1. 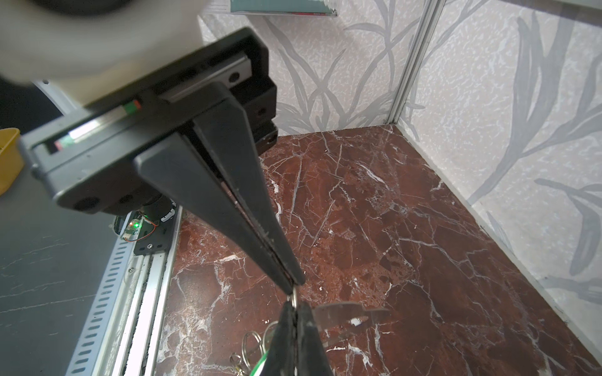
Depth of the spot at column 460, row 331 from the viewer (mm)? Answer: 369 mm
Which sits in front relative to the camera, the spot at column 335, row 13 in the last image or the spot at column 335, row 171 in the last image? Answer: the spot at column 335, row 13 in the last image
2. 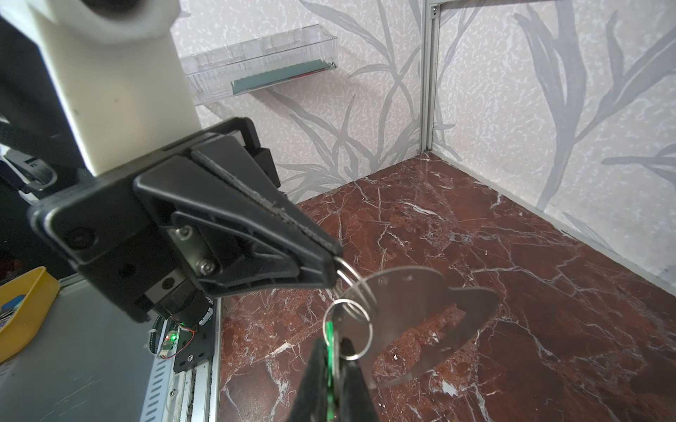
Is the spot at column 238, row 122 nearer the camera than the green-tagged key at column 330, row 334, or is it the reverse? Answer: the green-tagged key at column 330, row 334
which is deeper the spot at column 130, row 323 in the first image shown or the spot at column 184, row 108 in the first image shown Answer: the spot at column 130, row 323 in the first image shown
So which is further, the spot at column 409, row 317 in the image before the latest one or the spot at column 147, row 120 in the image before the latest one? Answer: the spot at column 409, row 317 in the image before the latest one
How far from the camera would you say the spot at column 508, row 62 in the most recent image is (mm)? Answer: 509 mm
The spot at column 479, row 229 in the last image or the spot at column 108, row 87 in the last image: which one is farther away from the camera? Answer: the spot at column 479, row 229 in the last image
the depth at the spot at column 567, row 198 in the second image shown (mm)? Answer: 490 mm
